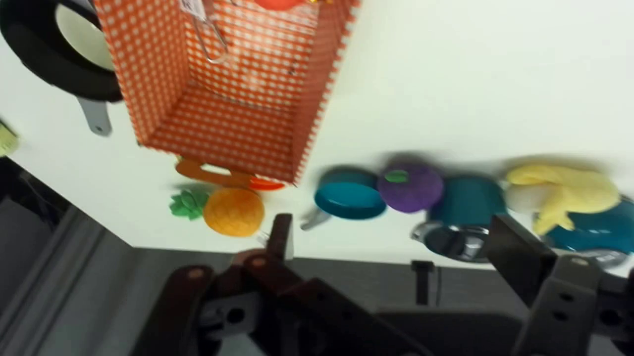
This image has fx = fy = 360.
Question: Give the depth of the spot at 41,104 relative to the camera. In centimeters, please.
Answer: 52.7

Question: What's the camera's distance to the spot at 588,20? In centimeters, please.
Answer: 30.9

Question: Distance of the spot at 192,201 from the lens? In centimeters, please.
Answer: 62.6

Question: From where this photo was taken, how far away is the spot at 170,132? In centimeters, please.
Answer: 39.2

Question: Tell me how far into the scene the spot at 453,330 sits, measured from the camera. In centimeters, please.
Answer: 8.8

